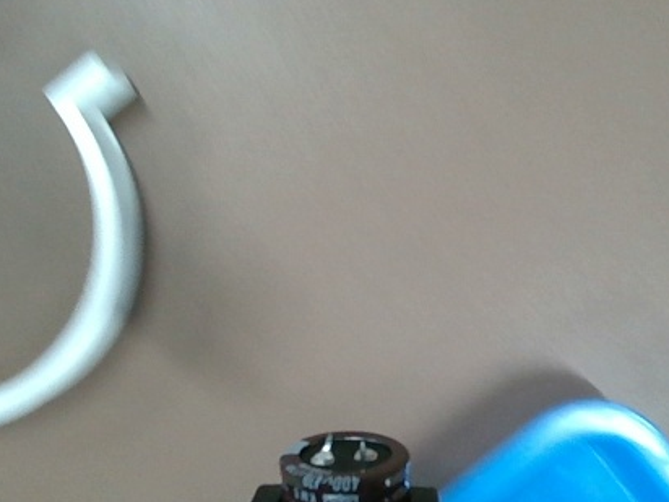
The distance between the lens and the spot at 465,98 is 27.2 centimetres.
The direct distance between the spot at 465,98 and the spot at 221,247 works out to 12.3 centimetres.
Measured from the camera, the spot at 47,192 is 28.1 centimetres away.
